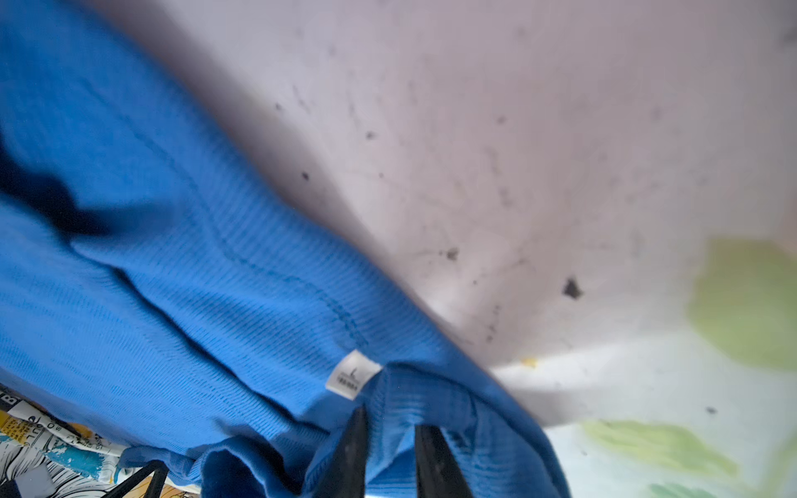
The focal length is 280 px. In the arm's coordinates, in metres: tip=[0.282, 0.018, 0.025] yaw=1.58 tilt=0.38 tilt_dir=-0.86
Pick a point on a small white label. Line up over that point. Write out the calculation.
Small white label: at (355, 369)
Going straight down, the gripper lands at: (388, 421)
Gap right in the image ≈ -0.014 m
Gap up in the image ≈ 0.015 m
Image right, in the arm's axes = (cos(yaw), sin(yaw)) = (cos(1.58), sin(1.58)) = (-0.009, 1.000)
Image up, in the arm's axes = (-sin(yaw), cos(yaw)) = (-1.000, -0.009)
Move = gap right × image right + gap up × image up = -0.014 × (-0.009, 1.000) + 0.015 × (-1.000, -0.009) = (-0.015, -0.014) m
New position = tip + move = (0.282, 0.018) + (-0.015, -0.014) = (0.267, 0.004) m
Distance to move = √((-0.015)² + (-0.014)²) = 0.021 m
Lined up to begin with (within 0.02 m)? 0.021 ≥ 0.02, so no
